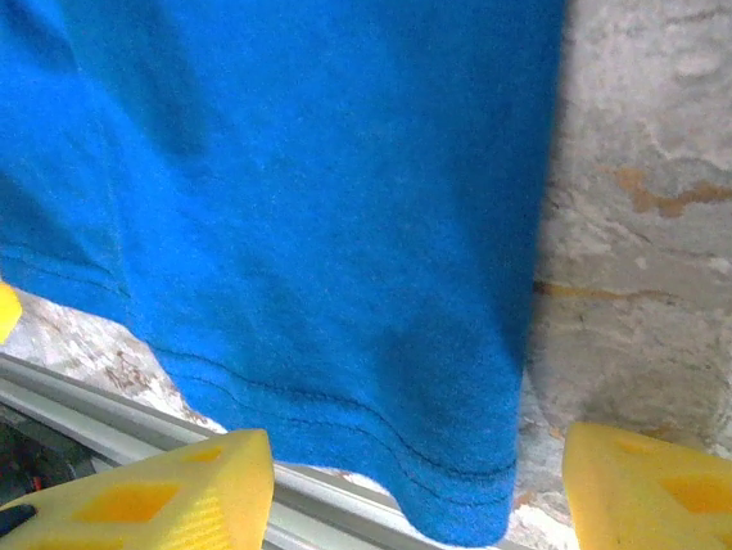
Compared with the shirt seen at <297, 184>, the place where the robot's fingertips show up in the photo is lower.
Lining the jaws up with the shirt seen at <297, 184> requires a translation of 2cm to the left and 4cm up.
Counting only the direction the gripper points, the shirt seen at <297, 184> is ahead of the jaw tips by 3cm.
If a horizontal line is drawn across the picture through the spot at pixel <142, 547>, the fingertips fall above it.
